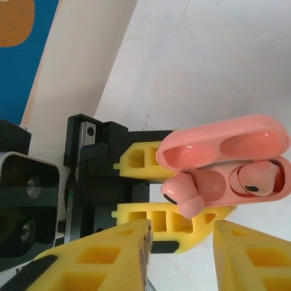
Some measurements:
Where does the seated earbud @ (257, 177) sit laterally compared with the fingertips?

Right: 1 in

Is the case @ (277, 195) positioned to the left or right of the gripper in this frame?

Right

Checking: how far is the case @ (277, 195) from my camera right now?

4 in

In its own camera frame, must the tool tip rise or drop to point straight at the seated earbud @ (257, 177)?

Up

